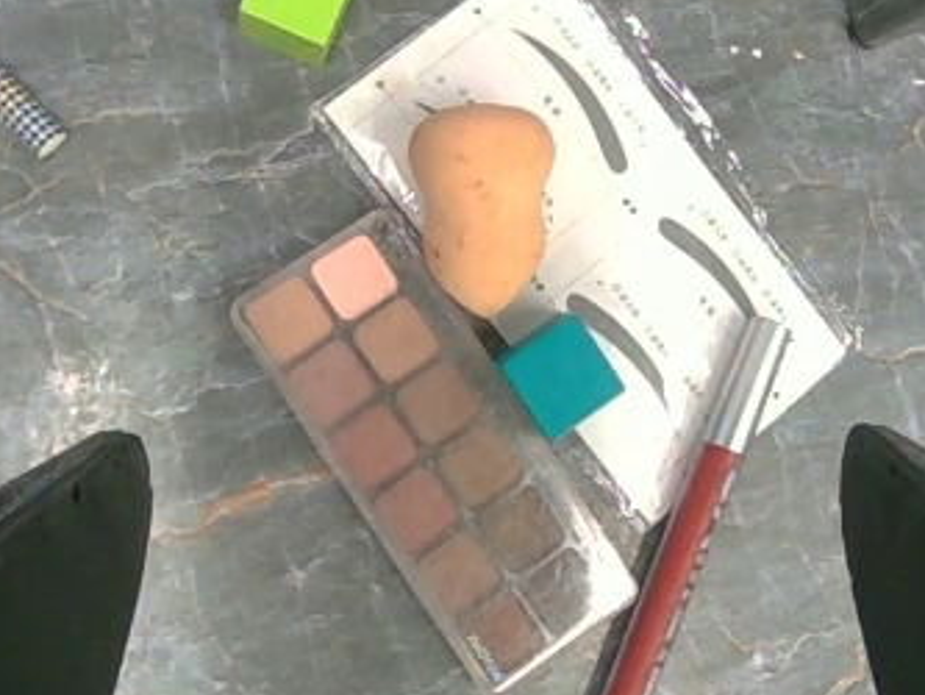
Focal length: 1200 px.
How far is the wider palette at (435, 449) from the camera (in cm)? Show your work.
Actual size: about 12.9 cm
Edges: (307, 256), (564, 642)
Size in pixels = sqrt((564 - 307)^2 + (642 - 256)^2) = 464 px
Depth = focal length * actual size / size in pixels = 1200 * 12.9 / 464 = 33.4 cm
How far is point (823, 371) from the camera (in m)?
0.362
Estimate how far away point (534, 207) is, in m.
0.314
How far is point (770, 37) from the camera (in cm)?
36.5
